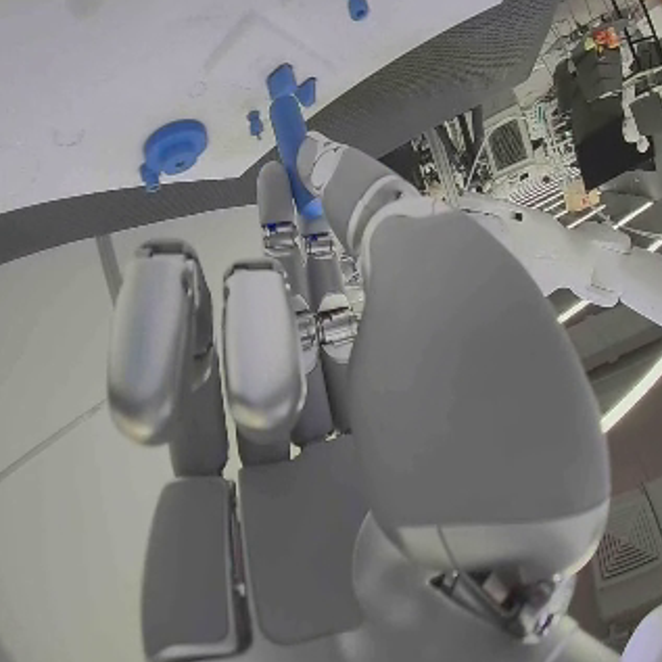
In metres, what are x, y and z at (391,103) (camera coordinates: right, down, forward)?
(0.082, -0.266, 0.348)

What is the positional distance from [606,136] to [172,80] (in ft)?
9.368

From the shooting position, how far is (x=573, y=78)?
3.022ft

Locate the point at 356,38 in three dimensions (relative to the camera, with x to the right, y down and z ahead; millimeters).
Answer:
(13, -193, 181)

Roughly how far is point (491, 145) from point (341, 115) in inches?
82.90

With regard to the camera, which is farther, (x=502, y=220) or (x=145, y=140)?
(x=502, y=220)

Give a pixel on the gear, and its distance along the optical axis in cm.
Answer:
(176, 145), 21.4 cm

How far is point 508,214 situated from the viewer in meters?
0.293

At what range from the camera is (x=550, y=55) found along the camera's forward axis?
1.029 metres

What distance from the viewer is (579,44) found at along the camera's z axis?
0.743m

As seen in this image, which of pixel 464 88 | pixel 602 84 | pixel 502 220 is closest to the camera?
pixel 502 220

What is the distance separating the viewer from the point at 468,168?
24.74 inches

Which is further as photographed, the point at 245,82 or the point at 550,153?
the point at 550,153

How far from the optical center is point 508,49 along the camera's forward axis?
0.256 meters

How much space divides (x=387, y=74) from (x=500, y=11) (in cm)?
14.5

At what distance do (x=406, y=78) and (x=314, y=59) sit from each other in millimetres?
162

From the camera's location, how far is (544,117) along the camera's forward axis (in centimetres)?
185.2

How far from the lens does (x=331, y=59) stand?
7.83 inches
